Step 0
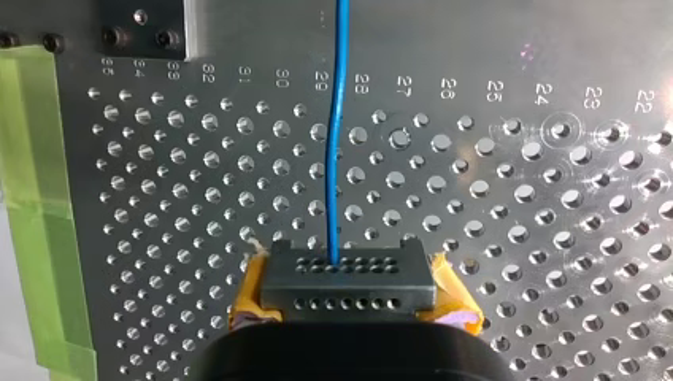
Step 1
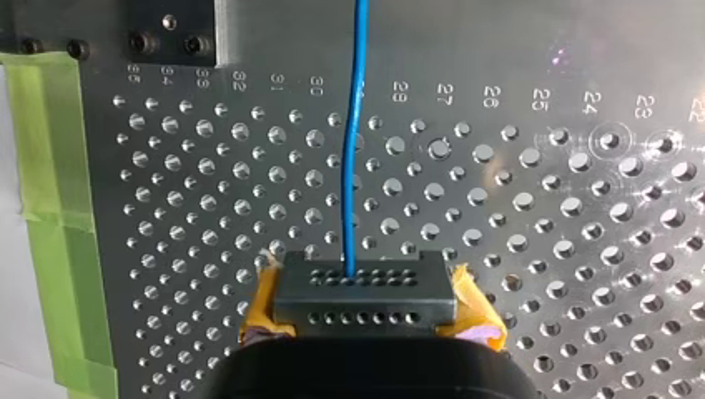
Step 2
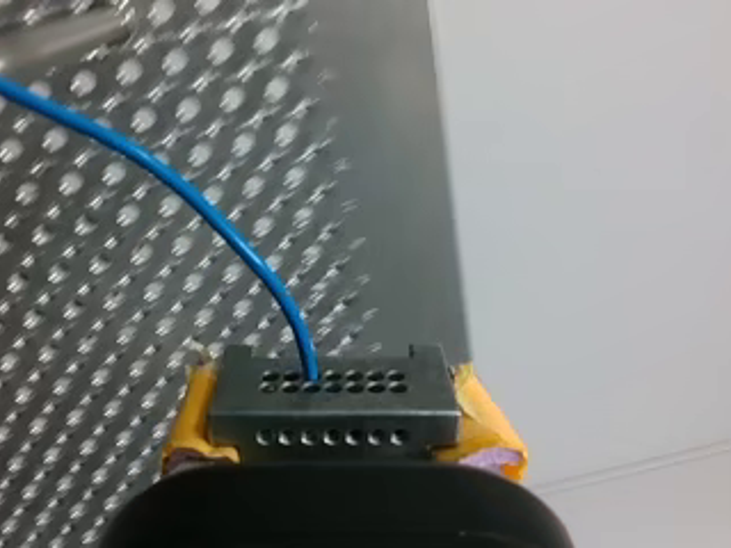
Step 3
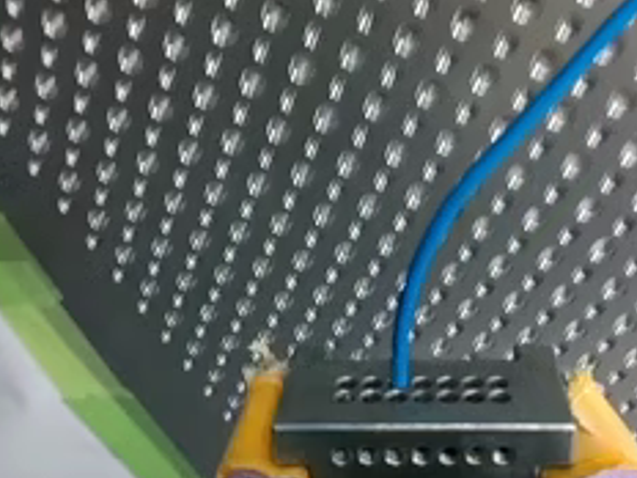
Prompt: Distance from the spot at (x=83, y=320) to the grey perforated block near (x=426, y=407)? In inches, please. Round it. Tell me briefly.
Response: Approximately 13 in.

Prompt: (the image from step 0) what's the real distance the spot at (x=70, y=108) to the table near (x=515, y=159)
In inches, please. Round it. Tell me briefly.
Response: Roughly 9 in.

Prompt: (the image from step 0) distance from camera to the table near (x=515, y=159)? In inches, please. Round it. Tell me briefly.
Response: Close to 9 in.

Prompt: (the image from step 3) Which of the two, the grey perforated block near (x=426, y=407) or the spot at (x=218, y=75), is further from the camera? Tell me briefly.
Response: The spot at (x=218, y=75).

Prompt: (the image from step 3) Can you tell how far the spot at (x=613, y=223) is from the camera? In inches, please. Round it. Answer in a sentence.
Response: The spot at (x=613, y=223) sits about 12 in away.

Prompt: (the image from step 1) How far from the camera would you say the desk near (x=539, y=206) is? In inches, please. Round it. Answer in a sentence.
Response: The desk near (x=539, y=206) sits about 9 in away.

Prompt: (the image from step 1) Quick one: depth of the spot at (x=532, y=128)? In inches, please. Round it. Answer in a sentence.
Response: It's roughly 9 in from the lens.

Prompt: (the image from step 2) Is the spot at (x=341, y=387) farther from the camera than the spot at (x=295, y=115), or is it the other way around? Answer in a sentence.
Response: The spot at (x=295, y=115) is farther.

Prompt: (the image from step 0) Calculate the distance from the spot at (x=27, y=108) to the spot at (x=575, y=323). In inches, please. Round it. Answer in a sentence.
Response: That's roughly 13 in.

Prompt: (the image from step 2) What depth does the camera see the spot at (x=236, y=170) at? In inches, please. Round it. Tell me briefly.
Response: Approximately 12 in.

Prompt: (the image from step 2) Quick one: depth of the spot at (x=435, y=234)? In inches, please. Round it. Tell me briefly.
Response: Around 14 in.

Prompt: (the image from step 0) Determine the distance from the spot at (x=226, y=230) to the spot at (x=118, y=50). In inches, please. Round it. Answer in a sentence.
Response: I get 4 in.

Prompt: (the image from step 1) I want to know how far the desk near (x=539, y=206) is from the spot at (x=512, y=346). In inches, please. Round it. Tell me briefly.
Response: Straight line: 3 in.

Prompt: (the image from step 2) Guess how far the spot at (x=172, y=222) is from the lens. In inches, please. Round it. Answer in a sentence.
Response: Its depth is about 13 in.

